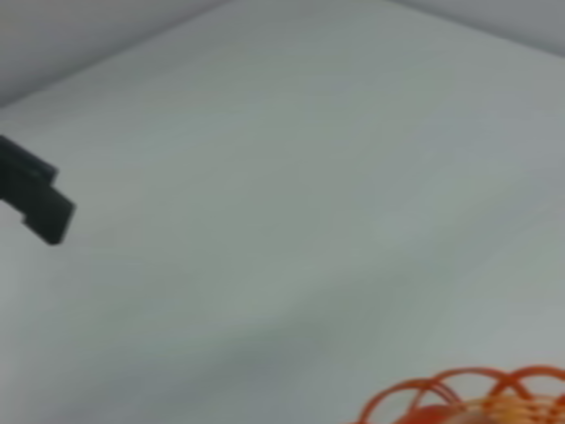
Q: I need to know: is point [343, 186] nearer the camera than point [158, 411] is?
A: No
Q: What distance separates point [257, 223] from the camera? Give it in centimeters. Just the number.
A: 58.9
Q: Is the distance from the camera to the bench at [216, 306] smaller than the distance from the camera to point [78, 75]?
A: Yes
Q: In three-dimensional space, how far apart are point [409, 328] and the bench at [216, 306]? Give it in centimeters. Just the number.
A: 11.4
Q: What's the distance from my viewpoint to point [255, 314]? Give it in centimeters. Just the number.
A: 51.4
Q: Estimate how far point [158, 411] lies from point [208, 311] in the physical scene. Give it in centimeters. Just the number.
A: 7.5
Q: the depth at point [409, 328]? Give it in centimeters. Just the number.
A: 47.0
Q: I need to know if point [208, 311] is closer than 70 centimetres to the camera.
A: Yes
